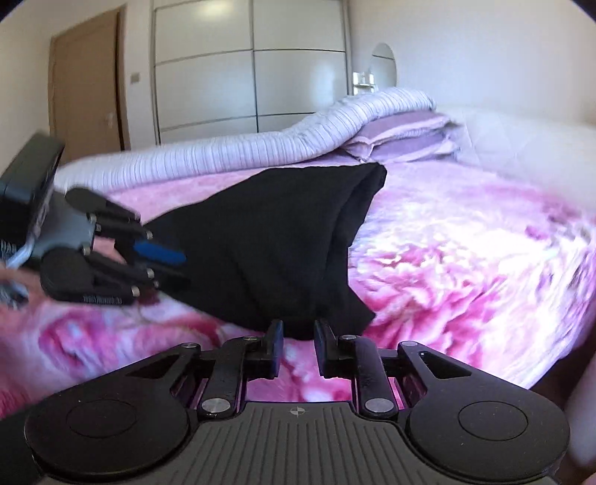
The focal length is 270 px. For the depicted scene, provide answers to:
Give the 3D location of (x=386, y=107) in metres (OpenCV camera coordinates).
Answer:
(0.378, -0.577, 0.895)

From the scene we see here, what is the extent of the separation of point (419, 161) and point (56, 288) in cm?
109.8

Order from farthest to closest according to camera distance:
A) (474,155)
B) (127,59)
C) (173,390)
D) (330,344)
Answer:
1. (127,59)
2. (474,155)
3. (330,344)
4. (173,390)

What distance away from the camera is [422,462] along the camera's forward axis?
0.036 m

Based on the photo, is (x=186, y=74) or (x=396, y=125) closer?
(x=396, y=125)

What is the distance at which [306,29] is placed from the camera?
4.997 feet

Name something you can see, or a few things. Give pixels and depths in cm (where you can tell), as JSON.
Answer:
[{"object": "bed cover", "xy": [466, 261]}, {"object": "blanket", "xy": [261, 149], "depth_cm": 92.6}]

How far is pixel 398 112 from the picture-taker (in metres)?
0.905

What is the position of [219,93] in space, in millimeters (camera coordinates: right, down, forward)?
(-529, -1224, 1734)

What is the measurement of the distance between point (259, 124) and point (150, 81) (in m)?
0.988

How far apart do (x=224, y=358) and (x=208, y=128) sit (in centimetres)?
213.7

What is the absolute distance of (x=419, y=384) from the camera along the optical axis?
0.063 metres

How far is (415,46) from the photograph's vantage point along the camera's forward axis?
109.7 centimetres

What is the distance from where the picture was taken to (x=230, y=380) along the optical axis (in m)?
0.066

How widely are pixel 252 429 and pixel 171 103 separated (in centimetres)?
225.5

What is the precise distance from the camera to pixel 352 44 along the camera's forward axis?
1.613 metres

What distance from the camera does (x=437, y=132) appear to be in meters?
0.875

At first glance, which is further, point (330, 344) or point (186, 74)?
point (186, 74)
